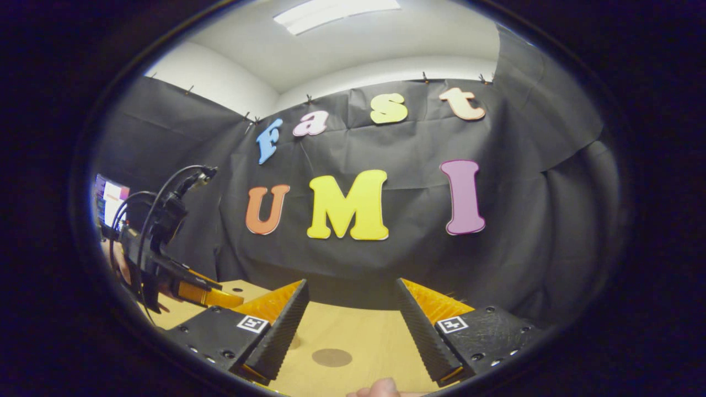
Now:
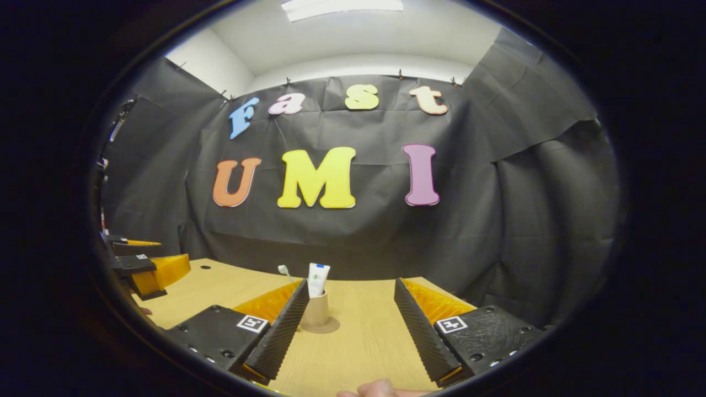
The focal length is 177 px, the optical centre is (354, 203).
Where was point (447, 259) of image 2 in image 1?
[489, 292]
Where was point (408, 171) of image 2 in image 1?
[448, 194]
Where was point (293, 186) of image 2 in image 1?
[322, 216]
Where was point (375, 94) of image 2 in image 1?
[402, 103]
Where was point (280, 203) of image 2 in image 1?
[310, 233]
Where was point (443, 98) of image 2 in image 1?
[477, 100]
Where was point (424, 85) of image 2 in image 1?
[454, 87]
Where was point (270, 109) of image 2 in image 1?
[294, 131]
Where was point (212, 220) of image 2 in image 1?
[246, 246]
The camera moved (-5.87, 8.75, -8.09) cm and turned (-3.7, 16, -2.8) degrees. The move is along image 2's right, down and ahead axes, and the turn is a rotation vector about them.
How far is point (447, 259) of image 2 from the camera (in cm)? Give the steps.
Match in image 1: (489, 292)
Lens distortion: too large to triangulate
Depth ≈ 65.1 cm
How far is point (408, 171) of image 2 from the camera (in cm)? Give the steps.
Match in image 1: (448, 194)
Lens distortion: too large to triangulate
Depth ≈ 70.5 cm
